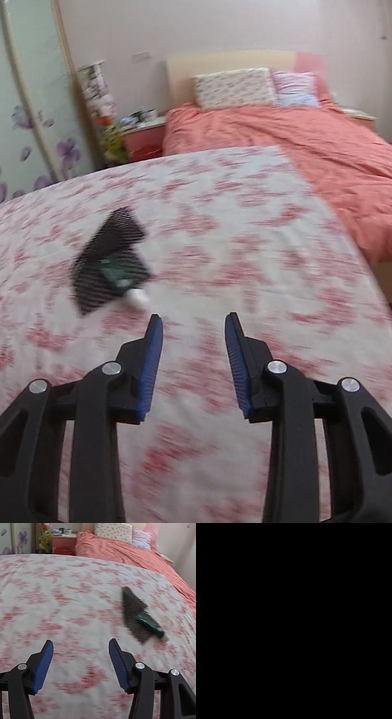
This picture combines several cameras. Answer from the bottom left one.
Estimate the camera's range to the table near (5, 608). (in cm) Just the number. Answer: 19.0
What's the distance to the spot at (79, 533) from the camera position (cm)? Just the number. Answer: 164.9
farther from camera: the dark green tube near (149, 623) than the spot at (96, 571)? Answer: No.
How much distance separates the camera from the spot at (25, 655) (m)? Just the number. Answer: 0.151
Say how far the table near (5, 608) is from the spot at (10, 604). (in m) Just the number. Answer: 0.015
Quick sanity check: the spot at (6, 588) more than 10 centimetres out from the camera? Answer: Yes.
